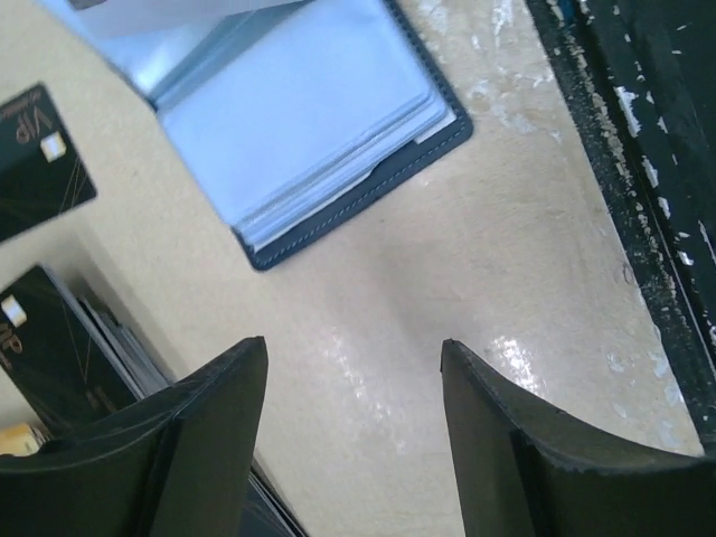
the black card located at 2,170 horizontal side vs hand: left
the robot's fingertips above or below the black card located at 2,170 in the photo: below
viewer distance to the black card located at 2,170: 22 centimetres
